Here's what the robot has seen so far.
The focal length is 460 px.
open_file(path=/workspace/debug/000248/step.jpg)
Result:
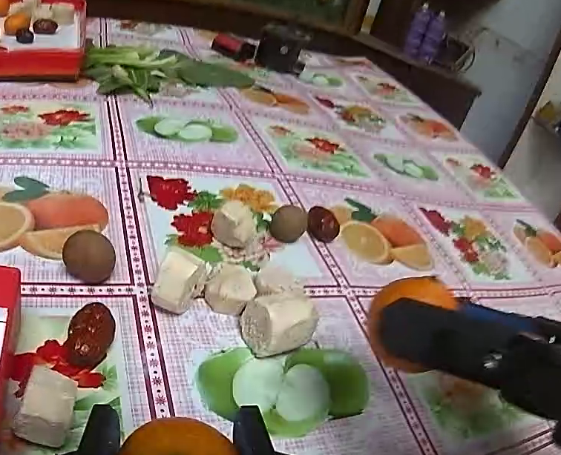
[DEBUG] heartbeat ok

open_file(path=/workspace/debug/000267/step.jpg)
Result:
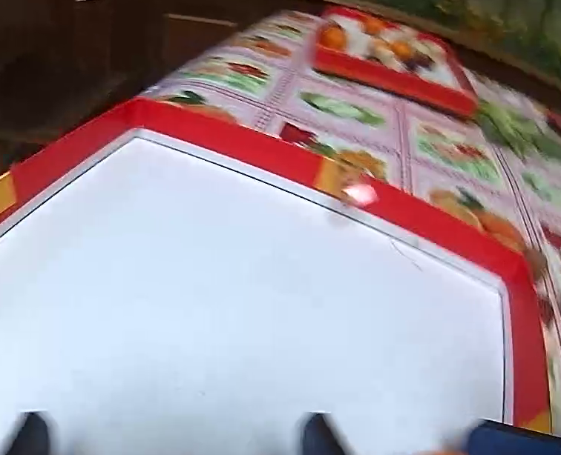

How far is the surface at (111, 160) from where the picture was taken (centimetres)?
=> 26.0
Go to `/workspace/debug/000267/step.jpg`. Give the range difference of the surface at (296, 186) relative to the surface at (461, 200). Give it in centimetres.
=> -7.2
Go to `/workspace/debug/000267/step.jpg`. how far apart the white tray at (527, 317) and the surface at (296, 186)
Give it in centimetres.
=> 15.4
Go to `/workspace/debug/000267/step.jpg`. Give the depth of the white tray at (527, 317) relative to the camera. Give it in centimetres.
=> 21.3
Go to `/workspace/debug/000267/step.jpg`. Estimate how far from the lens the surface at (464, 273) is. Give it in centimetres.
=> 26.0
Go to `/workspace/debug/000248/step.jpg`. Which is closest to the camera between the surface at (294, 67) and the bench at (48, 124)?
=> bench at (48, 124)
